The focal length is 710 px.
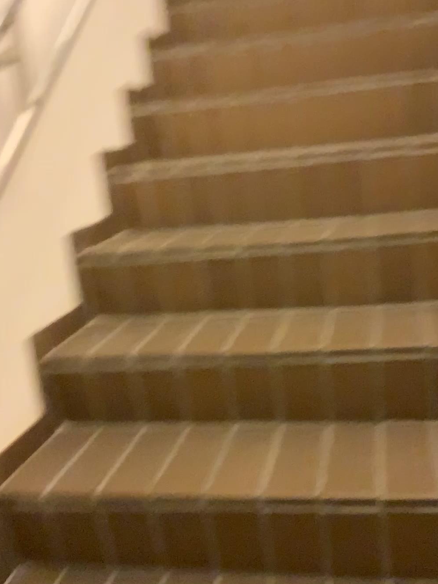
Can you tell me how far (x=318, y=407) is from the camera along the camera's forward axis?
4.95 ft

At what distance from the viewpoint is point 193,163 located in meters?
2.05

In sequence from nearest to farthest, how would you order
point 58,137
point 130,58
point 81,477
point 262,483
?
point 262,483, point 81,477, point 58,137, point 130,58

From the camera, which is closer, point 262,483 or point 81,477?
point 262,483

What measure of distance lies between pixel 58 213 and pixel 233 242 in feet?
1.41

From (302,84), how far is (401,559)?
1481mm

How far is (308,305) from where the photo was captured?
5.68ft

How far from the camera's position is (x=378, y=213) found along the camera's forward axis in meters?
1.89

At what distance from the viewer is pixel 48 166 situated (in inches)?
66.4

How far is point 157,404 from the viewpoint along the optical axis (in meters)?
1.60

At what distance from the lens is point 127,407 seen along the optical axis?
63.6 inches

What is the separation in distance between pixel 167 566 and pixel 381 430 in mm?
500

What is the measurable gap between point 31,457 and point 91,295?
48 cm

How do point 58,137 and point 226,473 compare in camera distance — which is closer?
point 226,473

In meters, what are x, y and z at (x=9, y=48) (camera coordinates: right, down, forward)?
(-0.45, -0.52, 1.53)

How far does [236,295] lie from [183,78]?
1.10 m

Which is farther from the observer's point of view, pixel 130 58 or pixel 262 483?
pixel 130 58

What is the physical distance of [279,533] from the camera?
1.29m

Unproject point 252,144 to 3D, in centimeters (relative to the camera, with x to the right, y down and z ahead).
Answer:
(11, -46, 221)

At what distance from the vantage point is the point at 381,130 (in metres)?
2.06

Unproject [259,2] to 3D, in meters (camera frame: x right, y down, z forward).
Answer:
(0.15, -1.10, 2.71)

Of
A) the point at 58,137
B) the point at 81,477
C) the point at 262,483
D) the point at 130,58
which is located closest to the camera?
the point at 262,483

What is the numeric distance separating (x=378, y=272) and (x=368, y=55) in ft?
2.94
